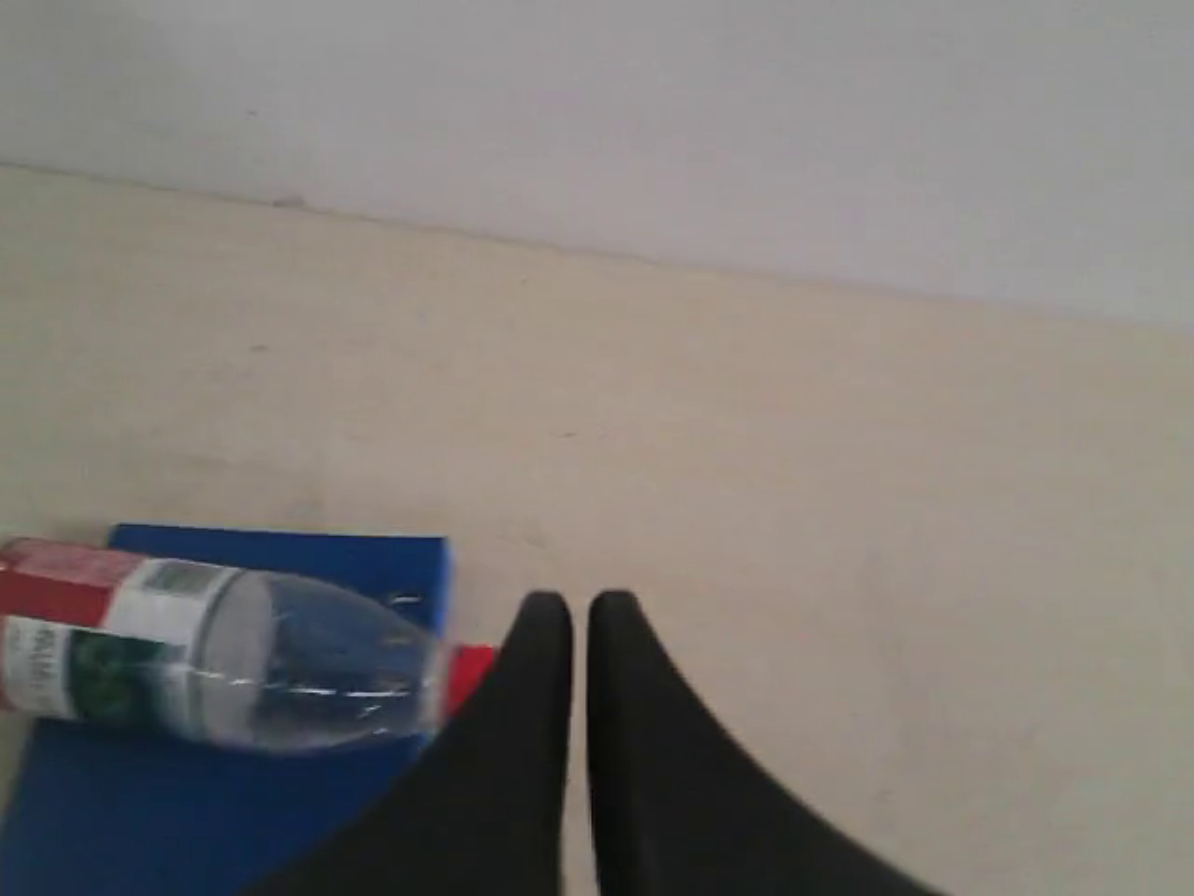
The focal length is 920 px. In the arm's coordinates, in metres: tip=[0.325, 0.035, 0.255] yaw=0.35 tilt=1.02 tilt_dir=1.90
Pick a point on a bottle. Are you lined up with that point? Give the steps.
Bottle: at (204, 652)
Spot straight below the gripper: below the picture
Error right in the picture ~ -0.120 m
Error up in the picture ~ 0.081 m
Picture right, in the arm's axes = (cos(yaw), sin(yaw)) = (cos(0.35), sin(0.35)) = (0.939, 0.343)
Picture up, in the arm's axes = (-sin(yaw), cos(yaw)) = (-0.343, 0.939)
Move = error right * picture right + error up * picture up = -0.120 * (0.939, 0.343) + 0.081 * (-0.343, 0.939) = (-0.140, 0.035) m
Goal = tip + move = (0.325, 0.035) + (-0.140, 0.035) = (0.185, 0.070) m
Length of the move = sqrt((-0.140)**2 + 0.035**2) = 0.144 m
Lined up (within 0.02 m)? 0.144 >= 0.02, so no
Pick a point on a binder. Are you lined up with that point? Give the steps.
Binder: at (168, 822)
Spot straight below the gripper: below the picture
Error right in the picture ~ -0.138 m
Error up in the picture ~ 0.042 m
Picture right, in the arm's axes = (cos(yaw), sin(yaw)) = (cos(0.35), sin(0.35)) = (0.939, 0.343)
Picture up, in the arm's axes = (-sin(yaw), cos(yaw)) = (-0.343, 0.939)
Move = error right * picture right + error up * picture up = -0.138 * (0.939, 0.343) + 0.042 * (-0.343, 0.939) = (-0.144, -0.008) m
Goal = tip + move = (0.325, 0.035) + (-0.144, -0.008) = (0.181, 0.027) m
Length of the move = sqrt((-0.144)**2 + (-0.008)**2) = 0.144 m
Lined up (within 0.02 m)? 0.144 >= 0.02, so no
